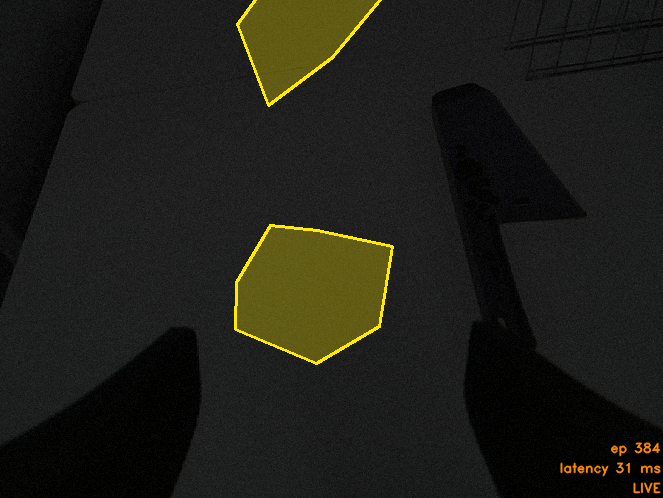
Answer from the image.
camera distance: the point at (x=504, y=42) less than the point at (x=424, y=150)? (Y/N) N
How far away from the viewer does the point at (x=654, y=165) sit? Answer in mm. 490 millimetres
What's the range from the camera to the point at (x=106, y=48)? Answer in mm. 713 millimetres
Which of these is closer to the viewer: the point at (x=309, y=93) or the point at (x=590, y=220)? The point at (x=590, y=220)
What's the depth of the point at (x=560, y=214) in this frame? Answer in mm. 454 millimetres
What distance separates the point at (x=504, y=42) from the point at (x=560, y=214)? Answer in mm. 290 millimetres
